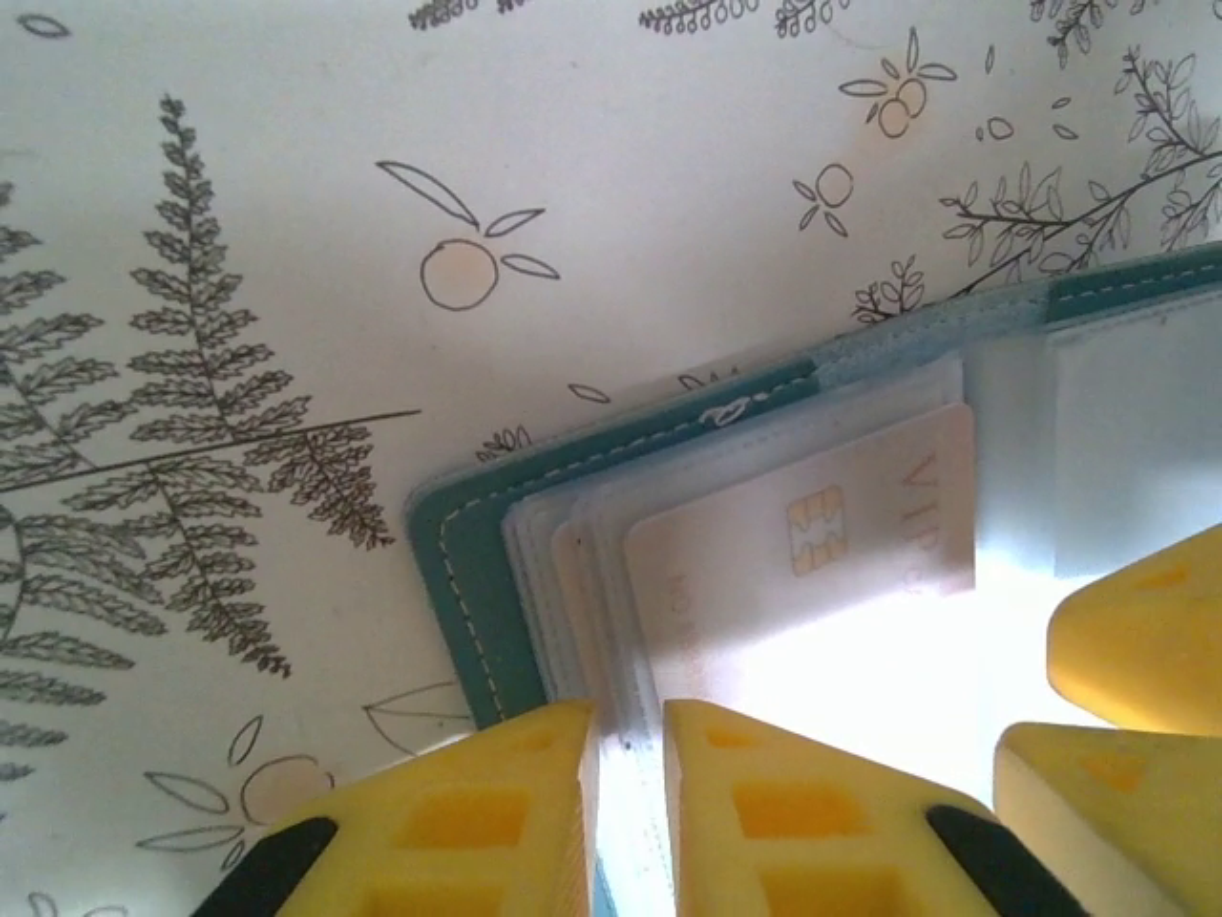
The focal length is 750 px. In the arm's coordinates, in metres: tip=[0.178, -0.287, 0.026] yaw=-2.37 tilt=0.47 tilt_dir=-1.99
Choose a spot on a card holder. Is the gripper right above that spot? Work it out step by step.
Card holder: pixel (1089, 371)
Where the gripper would land: (611, 705)
Gap right in the image ≈ 0.084 m
Gap up in the image ≈ 0.038 m
Image right, in the arm's axes = (cos(yaw), sin(yaw)) = (cos(-2.37), sin(-2.37)) = (-0.717, -0.697)
Image up, in the arm's axes = (-sin(yaw), cos(yaw)) = (0.697, -0.717)
Move = gap right * image right + gap up * image up = 0.084 * (-0.717, -0.697) + 0.038 * (0.697, -0.717) = (-0.034, -0.086) m
Goal = tip + move = (0.178, -0.287) + (-0.034, -0.086) = (0.144, -0.373) m
Length of the move = sqrt((-0.034)^2 + (-0.086)^2) = 0.092 m
Lined up (within 0.02 m)? 0.092 >= 0.02, so no
